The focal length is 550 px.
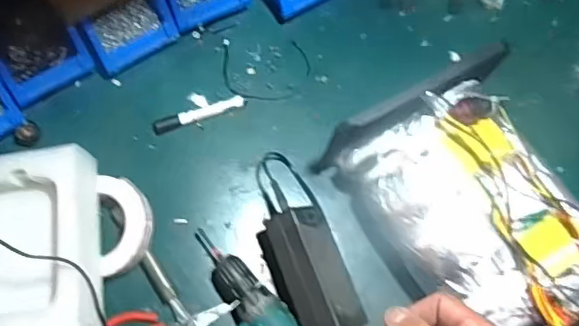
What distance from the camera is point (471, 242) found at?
63.8cm

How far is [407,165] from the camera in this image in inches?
25.97

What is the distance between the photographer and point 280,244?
66.5 cm

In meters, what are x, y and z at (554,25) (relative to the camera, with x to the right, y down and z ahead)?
(0.370, -0.198, 0.845)

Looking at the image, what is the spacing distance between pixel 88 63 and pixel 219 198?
255 mm

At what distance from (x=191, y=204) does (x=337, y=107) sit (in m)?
0.24

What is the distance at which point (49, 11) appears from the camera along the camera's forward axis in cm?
71.5

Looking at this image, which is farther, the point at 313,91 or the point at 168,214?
the point at 313,91

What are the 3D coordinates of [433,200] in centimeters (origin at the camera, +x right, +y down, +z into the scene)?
(15.5, 3.9, 65.5)

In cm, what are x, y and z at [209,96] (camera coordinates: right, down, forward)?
(-11.2, -9.3, 75.7)

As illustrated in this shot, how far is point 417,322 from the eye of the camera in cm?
43.4

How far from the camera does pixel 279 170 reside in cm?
73.6

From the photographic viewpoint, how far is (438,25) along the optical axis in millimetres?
829

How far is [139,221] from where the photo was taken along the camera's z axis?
647 millimetres

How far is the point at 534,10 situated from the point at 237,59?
1.431 ft

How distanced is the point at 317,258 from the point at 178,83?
0.998 feet

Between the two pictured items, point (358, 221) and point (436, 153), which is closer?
point (436, 153)

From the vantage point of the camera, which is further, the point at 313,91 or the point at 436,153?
the point at 313,91

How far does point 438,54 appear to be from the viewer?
82.0 centimetres

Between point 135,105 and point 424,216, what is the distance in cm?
39.6

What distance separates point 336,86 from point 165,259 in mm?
333
